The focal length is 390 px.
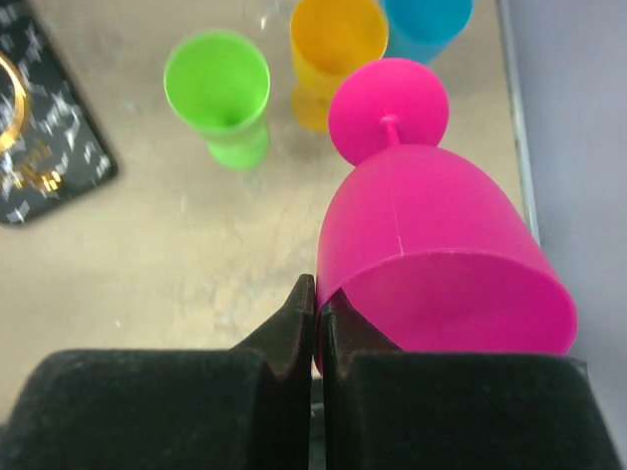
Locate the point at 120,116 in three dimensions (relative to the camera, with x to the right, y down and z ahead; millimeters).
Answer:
(-231, -142, 471)

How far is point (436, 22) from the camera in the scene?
385mm

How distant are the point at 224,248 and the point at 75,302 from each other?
183mm

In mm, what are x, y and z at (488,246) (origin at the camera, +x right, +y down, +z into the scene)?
(44, 3, 98)

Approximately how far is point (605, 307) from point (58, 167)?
25.78 inches

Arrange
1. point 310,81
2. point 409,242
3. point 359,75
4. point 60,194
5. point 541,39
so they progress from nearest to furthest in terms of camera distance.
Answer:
point 409,242 → point 359,75 → point 310,81 → point 60,194 → point 541,39

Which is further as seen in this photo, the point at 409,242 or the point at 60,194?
the point at 60,194

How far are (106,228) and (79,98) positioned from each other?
0.154 metres

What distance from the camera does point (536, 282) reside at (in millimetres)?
130

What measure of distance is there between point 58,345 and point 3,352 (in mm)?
59

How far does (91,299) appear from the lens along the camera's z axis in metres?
0.458

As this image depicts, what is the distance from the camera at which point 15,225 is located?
45.4 centimetres

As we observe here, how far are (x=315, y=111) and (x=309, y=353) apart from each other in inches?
17.60

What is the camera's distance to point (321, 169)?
0.489 m

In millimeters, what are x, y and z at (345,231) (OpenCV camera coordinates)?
(10, -1, 125)

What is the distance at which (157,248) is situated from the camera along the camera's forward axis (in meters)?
0.467

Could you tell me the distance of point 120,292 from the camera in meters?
0.461

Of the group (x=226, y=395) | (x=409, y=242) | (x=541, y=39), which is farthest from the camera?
(x=541, y=39)

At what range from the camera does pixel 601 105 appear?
0.422 m

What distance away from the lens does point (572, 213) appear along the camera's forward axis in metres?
0.479

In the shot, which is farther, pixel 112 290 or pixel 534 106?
pixel 534 106

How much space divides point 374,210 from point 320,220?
14.38 inches

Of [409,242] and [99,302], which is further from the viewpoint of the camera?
[99,302]
